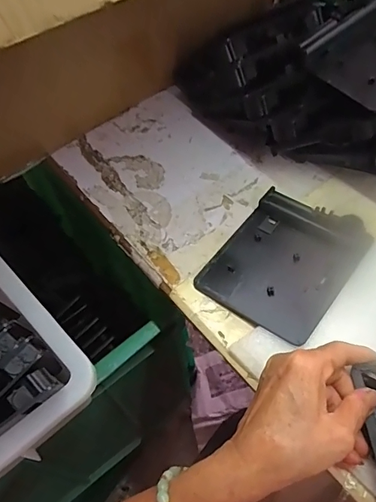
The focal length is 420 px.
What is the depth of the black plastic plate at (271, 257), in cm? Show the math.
Endpoints: (350, 216), (272, 334)
Actual size ≈ 12.3 cm
Size in pixels = √((350 - 272)² + (334 - 216)²) = 141 px
Depth = focal length · actual size / size in pixels = 420 · 12.3 / 141 = 36.6 cm
